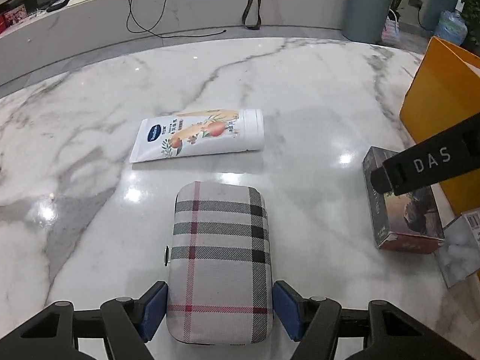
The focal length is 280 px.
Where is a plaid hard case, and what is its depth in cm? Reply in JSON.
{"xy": [221, 272], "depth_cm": 14.8}
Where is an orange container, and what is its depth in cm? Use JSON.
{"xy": [445, 93], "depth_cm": 18.2}
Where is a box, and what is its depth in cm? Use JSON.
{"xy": [406, 221], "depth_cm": 17.0}
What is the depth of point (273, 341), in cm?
15.6
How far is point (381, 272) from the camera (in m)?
0.176
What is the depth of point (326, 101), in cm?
27.5
